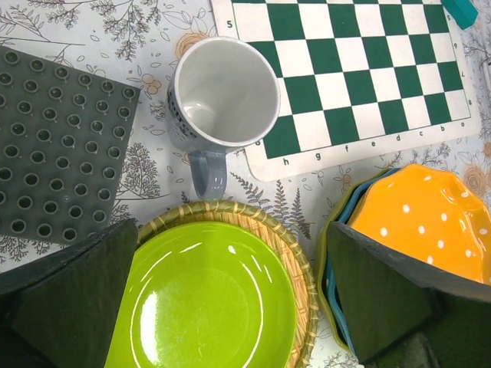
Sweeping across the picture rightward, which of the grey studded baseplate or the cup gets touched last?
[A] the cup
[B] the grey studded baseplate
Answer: A
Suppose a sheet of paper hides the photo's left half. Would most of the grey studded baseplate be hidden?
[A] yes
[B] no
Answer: A
